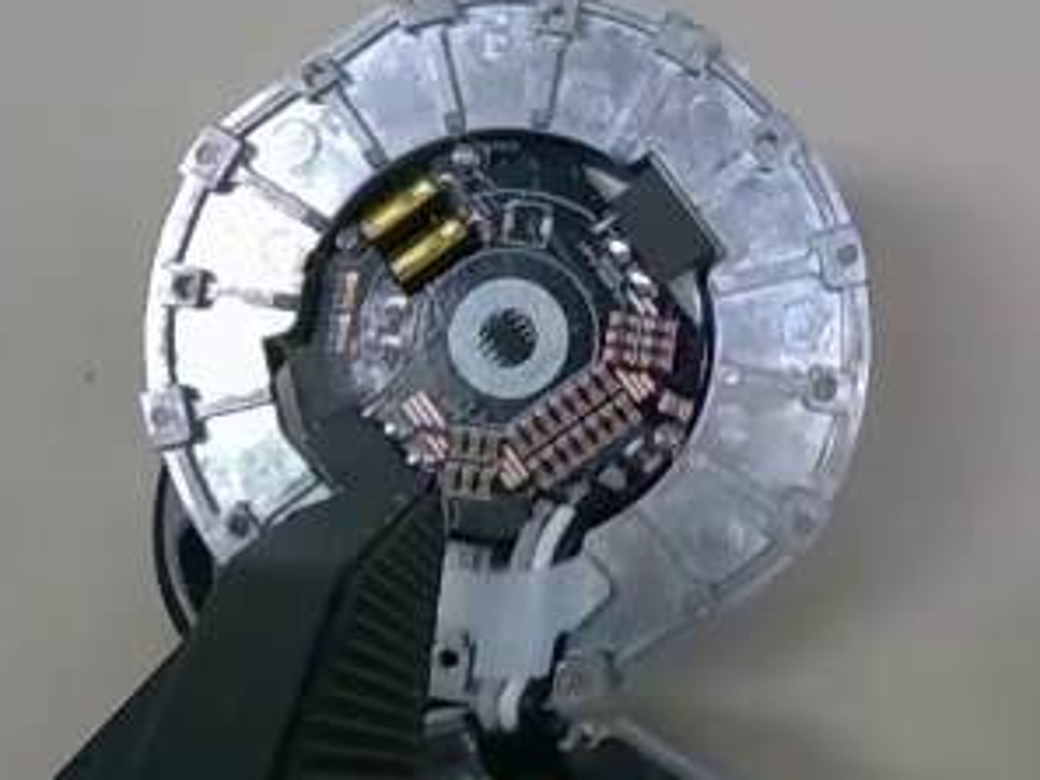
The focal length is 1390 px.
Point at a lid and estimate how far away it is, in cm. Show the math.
Position in the image: (516, 229)
Endpoints: (212, 547), (796, 135)
Apparent span = √((796 − 212)² + (547 − 135)²) = 715 px
Actual span ≈ 8.6 cm
Depth = focal length × actual span ÷ apparent span = 1390 × 8.6 ÷ 715 = 16.7 cm
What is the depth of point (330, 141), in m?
0.167
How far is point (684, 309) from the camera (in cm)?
16.8
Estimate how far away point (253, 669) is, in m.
0.072
